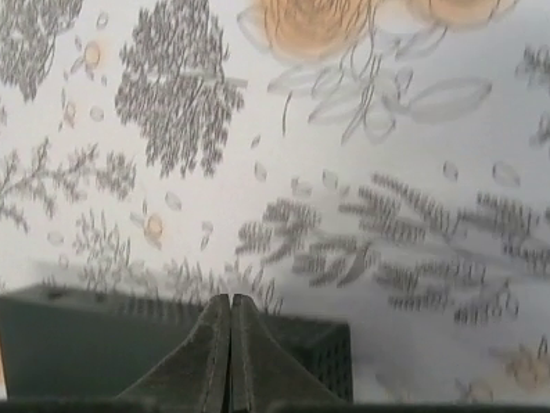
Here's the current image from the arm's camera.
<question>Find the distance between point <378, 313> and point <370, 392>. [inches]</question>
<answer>~1.0 in.</answer>
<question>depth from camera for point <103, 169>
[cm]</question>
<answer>~21.6 cm.</answer>
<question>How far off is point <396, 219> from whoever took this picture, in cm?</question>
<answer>~15.3 cm.</answer>
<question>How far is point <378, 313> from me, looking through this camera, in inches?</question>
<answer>~6.3 in.</answer>
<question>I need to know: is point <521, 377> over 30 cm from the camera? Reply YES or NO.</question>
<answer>NO.</answer>
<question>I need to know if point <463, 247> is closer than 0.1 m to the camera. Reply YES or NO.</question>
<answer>NO.</answer>
